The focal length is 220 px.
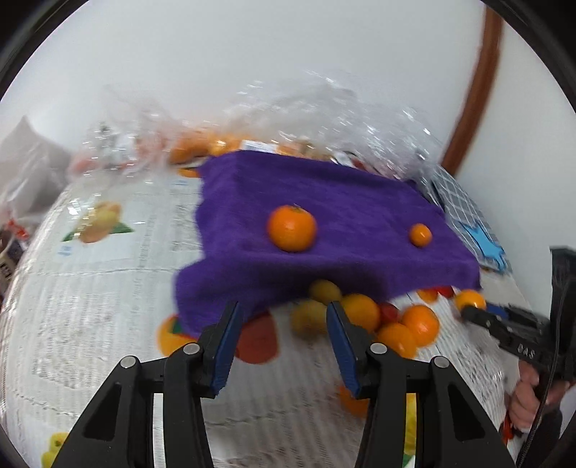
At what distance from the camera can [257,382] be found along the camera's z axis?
12.0cm

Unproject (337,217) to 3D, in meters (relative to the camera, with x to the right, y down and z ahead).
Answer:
(0.067, -0.040, 0.272)

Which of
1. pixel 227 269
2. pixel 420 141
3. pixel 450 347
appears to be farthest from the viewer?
pixel 420 141

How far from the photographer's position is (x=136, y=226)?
0.19 metres

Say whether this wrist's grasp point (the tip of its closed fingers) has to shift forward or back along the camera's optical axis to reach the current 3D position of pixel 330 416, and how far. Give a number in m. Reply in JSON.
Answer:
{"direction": "back", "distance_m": 0.021}

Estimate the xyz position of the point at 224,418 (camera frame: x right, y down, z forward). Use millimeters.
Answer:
(-35, 98, 97)

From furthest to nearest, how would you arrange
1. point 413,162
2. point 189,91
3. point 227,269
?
point 413,162 → point 189,91 → point 227,269

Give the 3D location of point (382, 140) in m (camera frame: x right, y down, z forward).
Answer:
(0.204, -0.227, 0.392)

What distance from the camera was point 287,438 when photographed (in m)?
0.10

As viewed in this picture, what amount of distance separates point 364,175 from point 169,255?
32.2 centimetres

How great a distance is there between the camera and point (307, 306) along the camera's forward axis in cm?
14.7

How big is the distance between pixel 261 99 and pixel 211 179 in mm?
217

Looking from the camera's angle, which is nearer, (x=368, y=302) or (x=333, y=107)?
(x=368, y=302)

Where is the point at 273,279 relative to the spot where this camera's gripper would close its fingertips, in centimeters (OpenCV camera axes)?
(-0.8, -1.4, 2.1)

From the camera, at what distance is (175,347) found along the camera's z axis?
0.394ft

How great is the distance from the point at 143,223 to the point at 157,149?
0.12m

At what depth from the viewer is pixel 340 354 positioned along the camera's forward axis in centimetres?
8.6

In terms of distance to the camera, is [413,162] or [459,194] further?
[459,194]

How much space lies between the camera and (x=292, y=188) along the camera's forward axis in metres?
0.30

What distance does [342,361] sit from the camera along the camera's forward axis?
0.08m

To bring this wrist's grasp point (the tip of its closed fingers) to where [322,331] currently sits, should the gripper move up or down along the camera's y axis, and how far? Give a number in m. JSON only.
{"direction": "down", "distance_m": 0.022}

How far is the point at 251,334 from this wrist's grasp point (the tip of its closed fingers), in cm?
3.6

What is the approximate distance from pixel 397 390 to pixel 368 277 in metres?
0.12

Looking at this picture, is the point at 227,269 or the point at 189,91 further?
the point at 189,91

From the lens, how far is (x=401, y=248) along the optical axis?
259 millimetres

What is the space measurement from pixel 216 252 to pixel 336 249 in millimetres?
126

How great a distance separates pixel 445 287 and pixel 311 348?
20.9 centimetres
